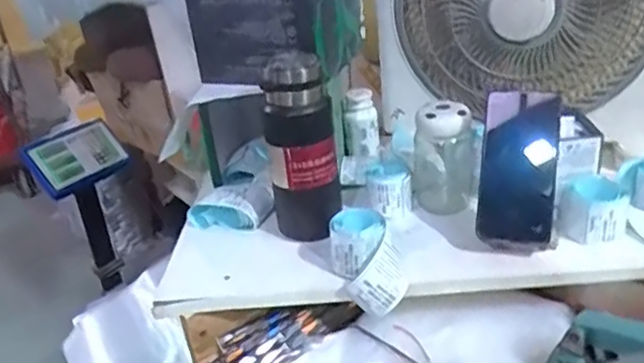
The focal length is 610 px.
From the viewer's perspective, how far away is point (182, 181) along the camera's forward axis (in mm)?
1813

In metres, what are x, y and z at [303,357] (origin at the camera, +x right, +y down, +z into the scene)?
(-0.020, 0.190, 0.656)

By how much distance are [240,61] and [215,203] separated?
7.12 inches

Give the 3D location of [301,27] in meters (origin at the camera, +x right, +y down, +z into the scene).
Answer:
(-0.023, -0.178, 0.704)

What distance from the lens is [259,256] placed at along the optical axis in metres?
0.760

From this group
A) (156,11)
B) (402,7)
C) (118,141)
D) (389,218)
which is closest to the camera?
(389,218)

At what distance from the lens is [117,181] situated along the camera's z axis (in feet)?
5.602

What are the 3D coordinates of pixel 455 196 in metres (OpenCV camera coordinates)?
(0.170, 0.018, 0.775)

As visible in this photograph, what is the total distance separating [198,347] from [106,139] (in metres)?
0.953

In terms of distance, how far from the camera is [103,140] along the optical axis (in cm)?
149.0

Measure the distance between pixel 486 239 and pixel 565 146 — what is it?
0.149 m

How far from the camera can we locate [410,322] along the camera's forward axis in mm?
659

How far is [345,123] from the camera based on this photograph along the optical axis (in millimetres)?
852

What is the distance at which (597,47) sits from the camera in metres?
0.785

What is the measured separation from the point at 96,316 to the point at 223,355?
55.5 cm

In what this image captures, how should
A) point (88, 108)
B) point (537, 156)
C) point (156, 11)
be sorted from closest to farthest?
point (537, 156) → point (156, 11) → point (88, 108)

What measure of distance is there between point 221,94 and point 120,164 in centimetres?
94.1

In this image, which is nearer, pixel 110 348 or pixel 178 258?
pixel 178 258

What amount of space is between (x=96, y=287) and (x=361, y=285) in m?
1.535

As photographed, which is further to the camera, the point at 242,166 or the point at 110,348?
the point at 110,348

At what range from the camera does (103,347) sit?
3.871 ft

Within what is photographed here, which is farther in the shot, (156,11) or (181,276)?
(156,11)

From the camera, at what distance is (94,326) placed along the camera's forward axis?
3.796 ft
